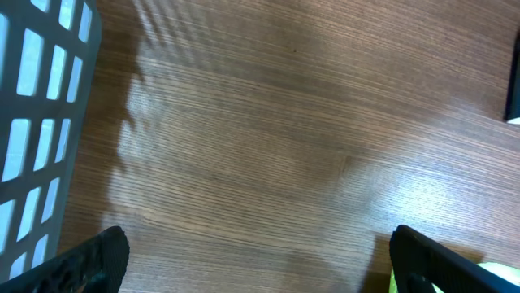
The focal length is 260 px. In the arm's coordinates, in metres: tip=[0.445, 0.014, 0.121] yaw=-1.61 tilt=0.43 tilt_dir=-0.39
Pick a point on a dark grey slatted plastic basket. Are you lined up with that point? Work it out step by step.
Dark grey slatted plastic basket: pixel (49, 28)
Spot straight below the gripper: (235, 178)
Gap right in the picture ≈ -0.102 m
Gap up in the picture ≈ 0.091 m
Picture right, in the arm's axes = (cos(yaw), sin(yaw)) = (cos(-1.61), sin(-1.61)) = (-0.039, -0.999)
Picture up, in the arm's axes = (-sin(yaw), cos(yaw)) = (0.999, -0.039)
Move = gap right × picture right + gap up × picture up = -0.102 × (-0.039, -0.999) + 0.091 × (0.999, -0.039) = (0.095, 0.098) m
Goal = tip + move = (0.445, 0.014) + (0.095, 0.098) = (0.540, 0.112) m
Length of the move = √(0.095² + 0.098²) = 0.136 m
Lined up (within 0.02 m)? 0.136 ≥ 0.02, so no
